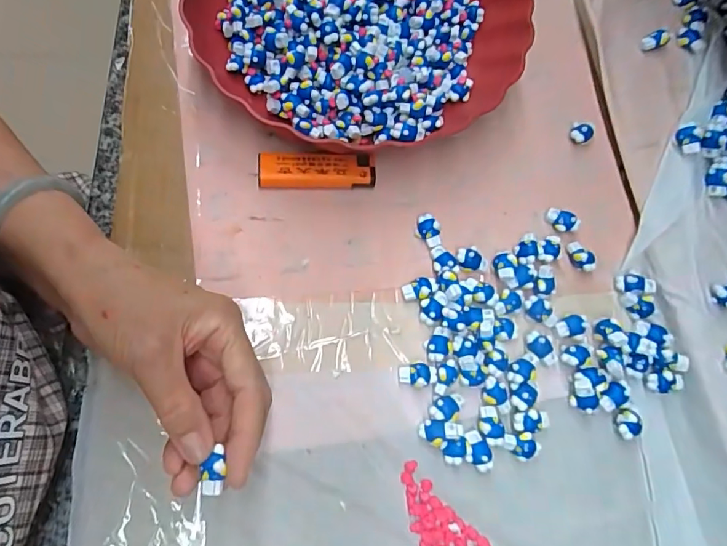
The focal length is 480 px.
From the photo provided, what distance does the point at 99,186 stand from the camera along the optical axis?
1.025 ft

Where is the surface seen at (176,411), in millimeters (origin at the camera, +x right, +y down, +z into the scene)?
(-89, 65, 221)

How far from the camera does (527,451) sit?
304mm

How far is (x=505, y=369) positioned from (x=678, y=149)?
0.675 feet

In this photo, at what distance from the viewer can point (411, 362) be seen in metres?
0.312

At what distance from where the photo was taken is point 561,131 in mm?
383

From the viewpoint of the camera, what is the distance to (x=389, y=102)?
0.331 m

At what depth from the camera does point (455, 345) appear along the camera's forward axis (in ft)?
1.027

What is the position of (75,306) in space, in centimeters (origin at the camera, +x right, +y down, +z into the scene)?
(-14.3, 1.6, 22.2)

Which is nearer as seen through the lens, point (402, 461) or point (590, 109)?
point (402, 461)

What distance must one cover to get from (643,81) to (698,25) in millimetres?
72

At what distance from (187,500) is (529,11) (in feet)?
1.295

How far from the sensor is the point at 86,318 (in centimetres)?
22.0

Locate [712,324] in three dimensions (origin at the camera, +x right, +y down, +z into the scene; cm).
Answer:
(21.6, 3.0, 33.9)

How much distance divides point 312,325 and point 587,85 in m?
0.305

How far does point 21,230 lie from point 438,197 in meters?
0.261

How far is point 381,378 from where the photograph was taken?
0.306m

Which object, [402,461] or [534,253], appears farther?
[534,253]

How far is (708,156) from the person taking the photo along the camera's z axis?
36.6 centimetres

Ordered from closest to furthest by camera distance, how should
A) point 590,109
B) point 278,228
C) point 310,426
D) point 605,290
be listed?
point 310,426 → point 278,228 → point 605,290 → point 590,109

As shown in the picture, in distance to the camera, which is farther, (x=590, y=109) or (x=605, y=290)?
(x=590, y=109)

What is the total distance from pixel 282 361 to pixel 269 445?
0.159 ft

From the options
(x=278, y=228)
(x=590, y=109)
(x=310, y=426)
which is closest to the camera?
(x=310, y=426)
